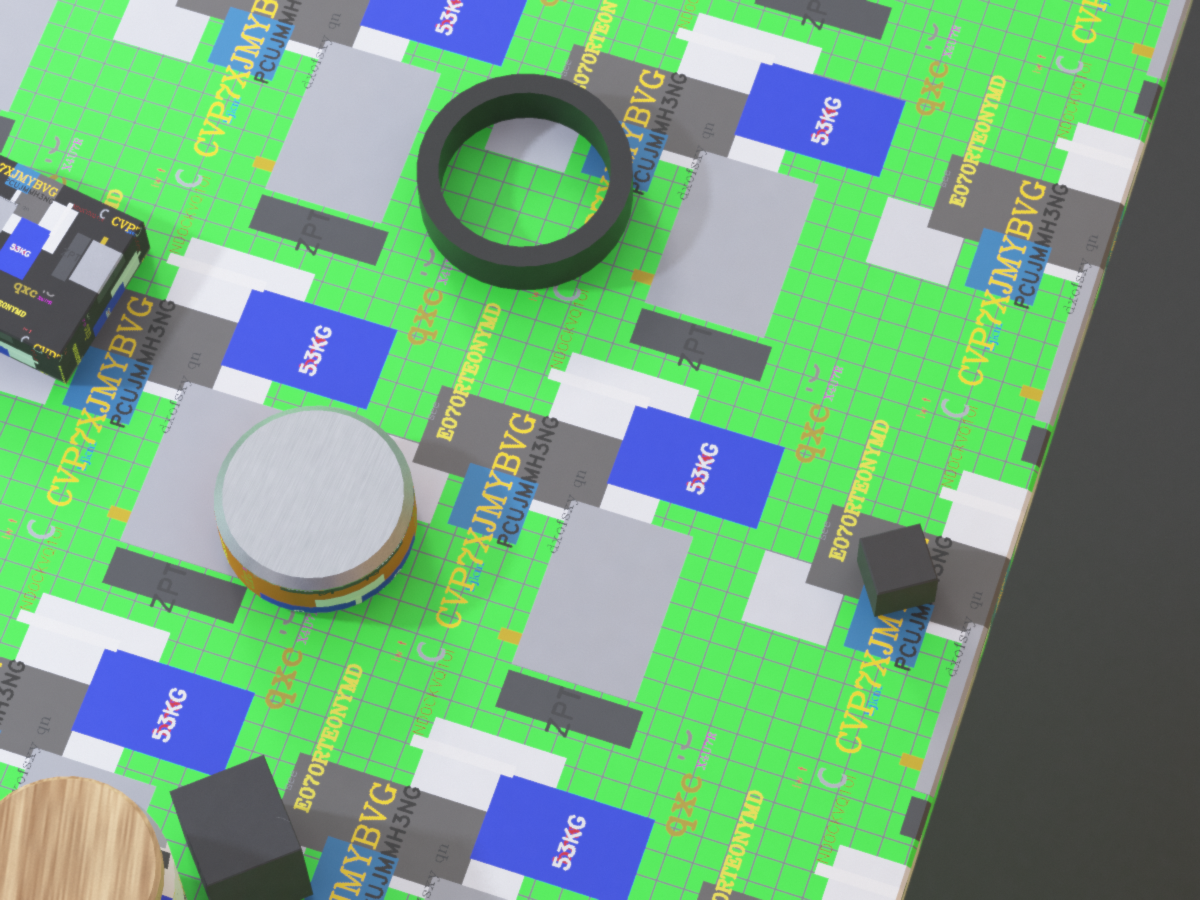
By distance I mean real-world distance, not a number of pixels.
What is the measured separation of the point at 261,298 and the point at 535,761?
24.8 cm

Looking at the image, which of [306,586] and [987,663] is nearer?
[306,586]

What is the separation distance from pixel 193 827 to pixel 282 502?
158 millimetres

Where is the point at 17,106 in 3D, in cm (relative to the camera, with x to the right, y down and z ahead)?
(-26.2, -15.5, 188.7)

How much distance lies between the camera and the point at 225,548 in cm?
177.6

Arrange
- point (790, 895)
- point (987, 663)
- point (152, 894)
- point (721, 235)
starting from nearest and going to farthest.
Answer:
point (152, 894), point (790, 895), point (721, 235), point (987, 663)

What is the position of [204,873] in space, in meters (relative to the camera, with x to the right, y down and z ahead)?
(-0.158, 0.170, 1.679)

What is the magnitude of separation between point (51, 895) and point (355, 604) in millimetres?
227

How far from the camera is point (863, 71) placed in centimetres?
188.9

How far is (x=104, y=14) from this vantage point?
1.906 m

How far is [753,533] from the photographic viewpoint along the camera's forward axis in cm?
180.0

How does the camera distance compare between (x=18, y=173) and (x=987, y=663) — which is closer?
(x=18, y=173)

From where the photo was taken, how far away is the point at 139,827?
5.332 feet

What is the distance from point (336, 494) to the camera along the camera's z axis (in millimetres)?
1772

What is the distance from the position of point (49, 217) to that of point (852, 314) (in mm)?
354

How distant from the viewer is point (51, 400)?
183.0 cm

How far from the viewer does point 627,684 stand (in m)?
1.774

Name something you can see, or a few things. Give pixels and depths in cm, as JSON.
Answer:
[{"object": "cube", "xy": [897, 570], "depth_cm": 176.4}, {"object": "can", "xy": [315, 509], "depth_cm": 177.0}]
